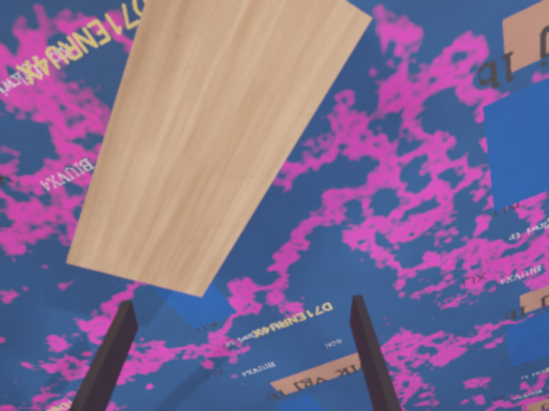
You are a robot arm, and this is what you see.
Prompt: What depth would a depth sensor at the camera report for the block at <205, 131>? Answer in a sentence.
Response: The picture puts the block at <205, 131> at a depth of 10 centimeters.

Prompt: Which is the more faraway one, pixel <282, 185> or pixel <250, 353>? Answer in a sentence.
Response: When pixel <282, 185> and pixel <250, 353> are compared by camera distance, the farther is pixel <250, 353>.

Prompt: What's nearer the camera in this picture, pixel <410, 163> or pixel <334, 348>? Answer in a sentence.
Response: From the camera's viewpoint, the closer of pixel <410, 163> and pixel <334, 348> is pixel <410, 163>.

